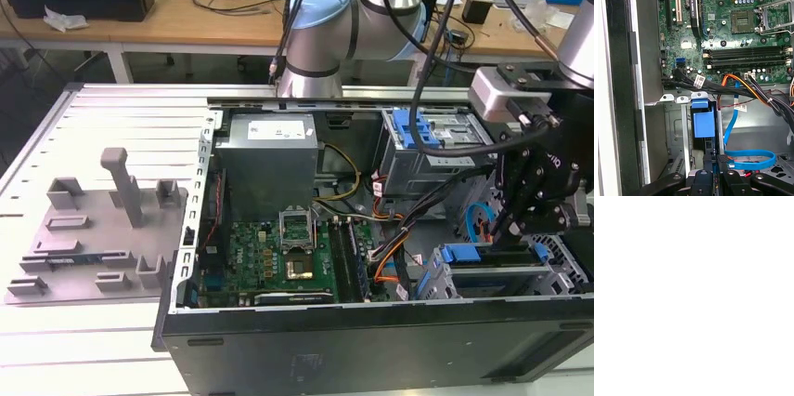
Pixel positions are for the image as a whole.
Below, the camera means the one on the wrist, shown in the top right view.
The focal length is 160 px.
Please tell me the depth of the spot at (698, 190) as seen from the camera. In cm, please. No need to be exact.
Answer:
9 cm or so.
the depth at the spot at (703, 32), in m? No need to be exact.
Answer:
I'd say 0.29 m.
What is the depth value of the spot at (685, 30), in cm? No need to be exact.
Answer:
Somewhere near 31 cm.
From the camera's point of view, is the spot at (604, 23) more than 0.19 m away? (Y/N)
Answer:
Y
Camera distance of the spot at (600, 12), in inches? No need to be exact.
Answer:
Maybe 13 in.
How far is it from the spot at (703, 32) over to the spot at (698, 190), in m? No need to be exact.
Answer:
Best guess: 0.27 m.
